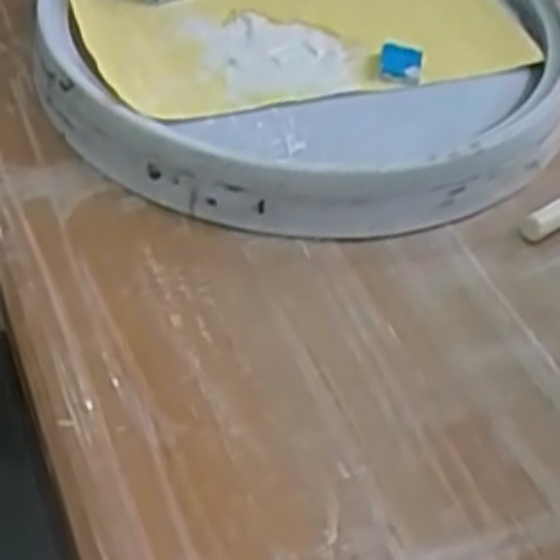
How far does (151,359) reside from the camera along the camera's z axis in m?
0.44

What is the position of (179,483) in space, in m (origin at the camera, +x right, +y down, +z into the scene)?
(-0.040, 0.081, 0.402)

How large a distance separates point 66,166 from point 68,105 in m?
0.04

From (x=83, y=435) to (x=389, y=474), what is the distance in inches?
4.94

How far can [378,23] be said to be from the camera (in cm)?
64.4

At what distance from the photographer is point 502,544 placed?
39.0 centimetres

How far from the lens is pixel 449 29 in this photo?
632 millimetres

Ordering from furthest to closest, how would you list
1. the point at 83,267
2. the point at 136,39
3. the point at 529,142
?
1. the point at 136,39
2. the point at 529,142
3. the point at 83,267

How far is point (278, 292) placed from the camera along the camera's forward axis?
18.80 inches

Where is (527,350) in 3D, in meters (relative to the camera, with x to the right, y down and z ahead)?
(0.111, 0.032, 0.462)

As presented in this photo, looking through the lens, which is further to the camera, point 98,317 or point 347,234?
point 347,234

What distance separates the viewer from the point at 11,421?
1.29m

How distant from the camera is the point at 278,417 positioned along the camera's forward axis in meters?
0.42

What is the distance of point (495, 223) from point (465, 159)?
0.137 ft

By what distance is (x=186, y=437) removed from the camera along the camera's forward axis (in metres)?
0.42

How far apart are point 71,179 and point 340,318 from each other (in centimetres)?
16.1

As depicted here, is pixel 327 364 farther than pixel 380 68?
No

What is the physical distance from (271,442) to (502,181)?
205 millimetres

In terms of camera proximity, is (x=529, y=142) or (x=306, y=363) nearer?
(x=306, y=363)

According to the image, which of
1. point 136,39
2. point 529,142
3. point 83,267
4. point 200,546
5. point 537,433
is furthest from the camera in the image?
point 136,39

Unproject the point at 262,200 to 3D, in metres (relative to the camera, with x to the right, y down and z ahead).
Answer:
(-0.009, -0.038, 0.498)

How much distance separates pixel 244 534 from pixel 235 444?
4.4cm

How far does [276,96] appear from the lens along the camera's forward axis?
55.0 cm
